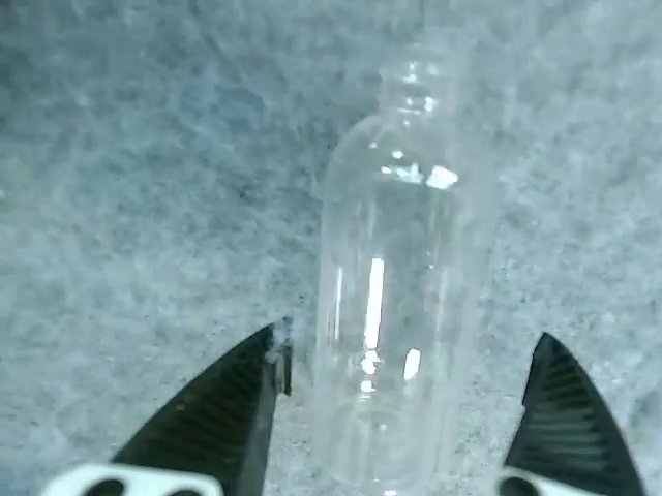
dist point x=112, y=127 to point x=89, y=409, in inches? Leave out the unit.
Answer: 3.8
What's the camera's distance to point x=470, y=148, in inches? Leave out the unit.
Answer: 5.2
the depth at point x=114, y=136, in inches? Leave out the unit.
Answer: 5.0
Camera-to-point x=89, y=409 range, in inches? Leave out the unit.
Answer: 6.2
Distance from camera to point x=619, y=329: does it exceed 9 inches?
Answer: no
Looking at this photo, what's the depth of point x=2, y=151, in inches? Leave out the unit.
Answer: 5.1
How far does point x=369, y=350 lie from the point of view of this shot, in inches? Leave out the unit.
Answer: 5.7
